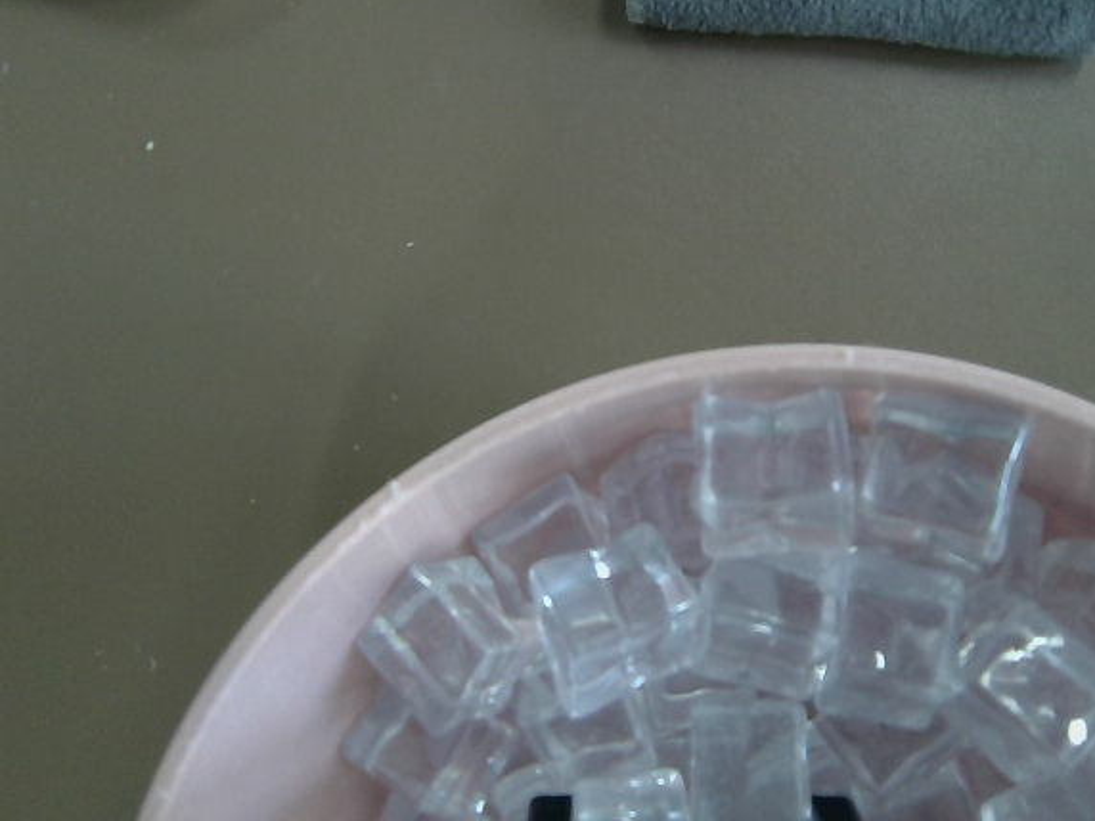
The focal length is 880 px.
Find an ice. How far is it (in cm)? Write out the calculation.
Position in the image: (776, 477)
Edges: (698, 474), (851, 469)
Apparent size = √((851 - 698)² + (474 - 469)²) = 153 px
Physical size ≈ 2.4 cm
Distance from the camera = focal length × physical size / apparent size = 880 × 2.4 / 153 = 13.8 cm
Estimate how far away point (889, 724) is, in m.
0.154
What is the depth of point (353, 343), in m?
0.231
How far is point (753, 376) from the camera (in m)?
0.131
